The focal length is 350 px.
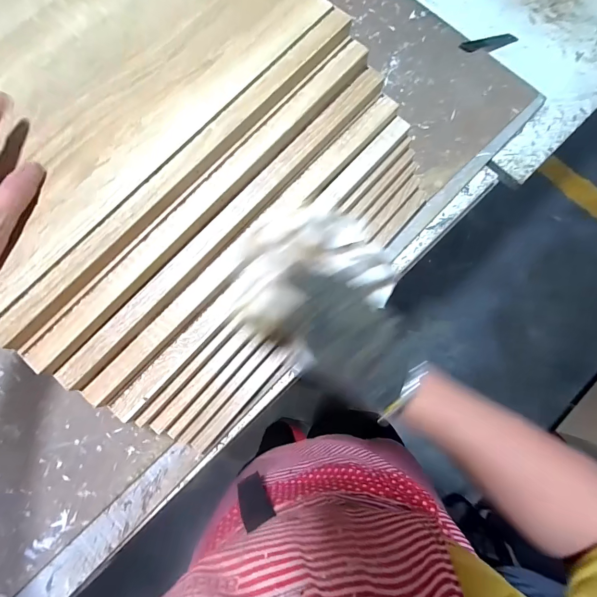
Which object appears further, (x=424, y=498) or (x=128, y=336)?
(x=424, y=498)

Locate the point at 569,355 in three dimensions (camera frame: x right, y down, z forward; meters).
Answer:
(0.999, 0.211, 1.273)

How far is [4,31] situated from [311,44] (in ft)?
0.910

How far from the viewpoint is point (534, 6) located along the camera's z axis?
0.532m

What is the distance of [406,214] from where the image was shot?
1.391ft

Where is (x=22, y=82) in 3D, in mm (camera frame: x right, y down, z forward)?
(-240, -188, 301)

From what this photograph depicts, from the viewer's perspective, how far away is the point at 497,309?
121.7 cm

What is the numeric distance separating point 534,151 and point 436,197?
0.539 ft

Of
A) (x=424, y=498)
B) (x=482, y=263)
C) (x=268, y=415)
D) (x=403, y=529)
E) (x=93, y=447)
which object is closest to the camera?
(x=403, y=529)

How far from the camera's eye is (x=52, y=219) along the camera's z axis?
0.274 m

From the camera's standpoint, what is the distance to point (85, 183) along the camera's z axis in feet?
0.907

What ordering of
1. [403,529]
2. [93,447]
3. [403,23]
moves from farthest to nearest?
[403,23] > [93,447] > [403,529]

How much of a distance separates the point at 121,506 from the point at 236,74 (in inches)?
17.67

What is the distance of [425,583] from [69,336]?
0.289m

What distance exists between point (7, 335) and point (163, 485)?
0.227m

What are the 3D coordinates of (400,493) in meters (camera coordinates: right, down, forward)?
(0.124, 0.237, 0.419)

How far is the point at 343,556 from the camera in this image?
0.716 ft

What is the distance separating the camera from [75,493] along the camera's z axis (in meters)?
0.374

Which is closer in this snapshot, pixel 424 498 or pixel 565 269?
pixel 424 498

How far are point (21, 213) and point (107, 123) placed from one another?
10.0 cm

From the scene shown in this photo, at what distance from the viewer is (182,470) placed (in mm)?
383

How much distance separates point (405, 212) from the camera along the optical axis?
1.385 feet

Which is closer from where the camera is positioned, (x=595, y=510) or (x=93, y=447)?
(x=595, y=510)
